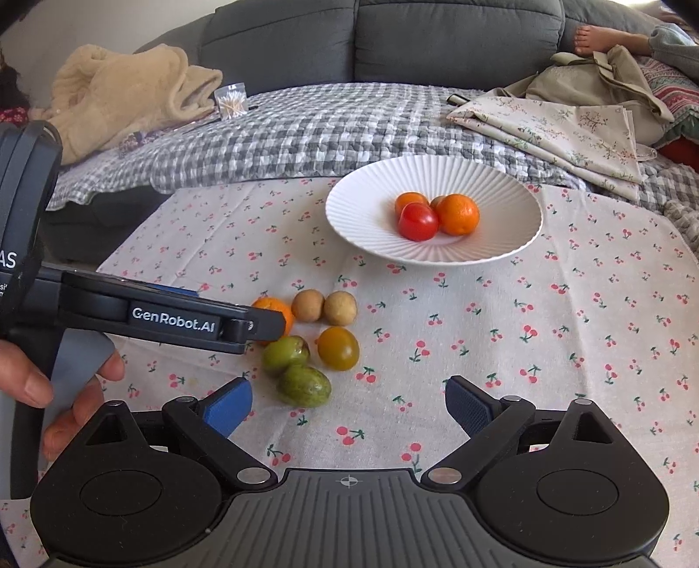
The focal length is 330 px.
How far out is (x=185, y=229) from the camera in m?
0.415

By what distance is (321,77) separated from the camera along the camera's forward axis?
802 mm

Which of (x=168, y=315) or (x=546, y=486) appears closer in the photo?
(x=546, y=486)

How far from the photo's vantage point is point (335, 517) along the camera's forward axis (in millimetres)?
47

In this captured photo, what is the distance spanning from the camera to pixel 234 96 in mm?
597

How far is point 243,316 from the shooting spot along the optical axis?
15.6 centimetres

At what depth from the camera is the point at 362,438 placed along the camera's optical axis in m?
0.193

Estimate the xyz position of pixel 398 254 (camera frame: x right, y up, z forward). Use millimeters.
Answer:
(38, 38, 256)

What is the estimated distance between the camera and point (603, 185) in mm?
320

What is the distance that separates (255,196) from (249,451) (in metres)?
0.366

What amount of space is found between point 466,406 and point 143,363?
280 millimetres

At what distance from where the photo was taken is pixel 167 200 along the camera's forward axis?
505 millimetres

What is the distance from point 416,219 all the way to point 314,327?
0.138 m

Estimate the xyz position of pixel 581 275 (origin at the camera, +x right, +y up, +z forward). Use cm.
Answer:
(22.7, 2.6, 26.2)

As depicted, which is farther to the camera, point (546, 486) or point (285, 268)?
point (285, 268)

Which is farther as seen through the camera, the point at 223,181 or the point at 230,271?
the point at 223,181

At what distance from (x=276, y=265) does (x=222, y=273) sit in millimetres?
65

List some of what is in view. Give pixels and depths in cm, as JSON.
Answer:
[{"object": "tomato", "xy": [418, 221], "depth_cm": 29.7}, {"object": "green fruit", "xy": [304, 386], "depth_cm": 19.9}]
